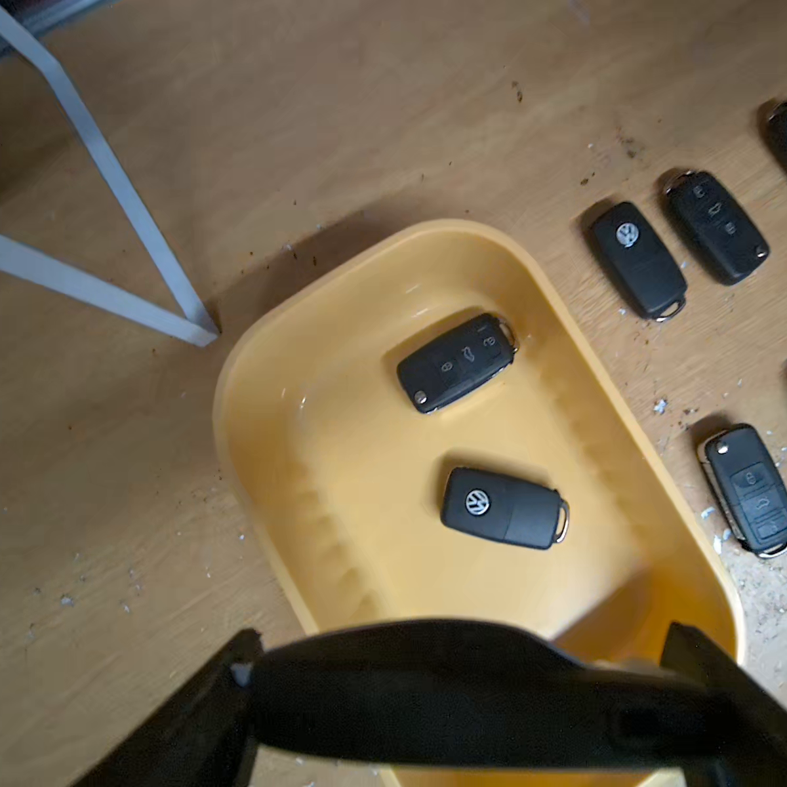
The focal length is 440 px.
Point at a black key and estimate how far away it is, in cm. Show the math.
Location: (646, 271)
Edges: (615, 278), (665, 247)
Size in pixels = √((665 - 615)² + (278 - 247)²) = 59 px
True size ≈ 3.4 cm
Depth = focal length · true size / size in pixels = 440 · 3.4 / 59 = 25.4 cm
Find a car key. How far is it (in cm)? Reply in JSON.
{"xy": [505, 509], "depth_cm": 23.6}
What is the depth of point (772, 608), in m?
0.253
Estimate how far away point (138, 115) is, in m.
0.281
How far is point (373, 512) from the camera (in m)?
0.250
